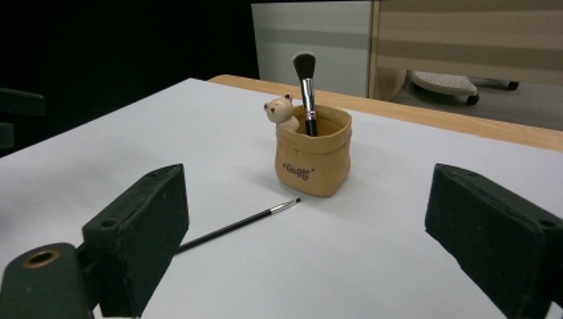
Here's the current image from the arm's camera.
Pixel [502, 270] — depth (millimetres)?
Depth: 69 mm.
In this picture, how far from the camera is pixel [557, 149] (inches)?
Maybe 14.1 in.
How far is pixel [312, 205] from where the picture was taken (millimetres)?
Estimated at 302 mm.
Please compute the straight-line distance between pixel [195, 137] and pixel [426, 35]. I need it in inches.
About 49.9 in, straight-line.
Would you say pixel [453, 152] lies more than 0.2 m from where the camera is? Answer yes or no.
Yes.
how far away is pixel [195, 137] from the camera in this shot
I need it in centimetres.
It's 45.2 cm away.
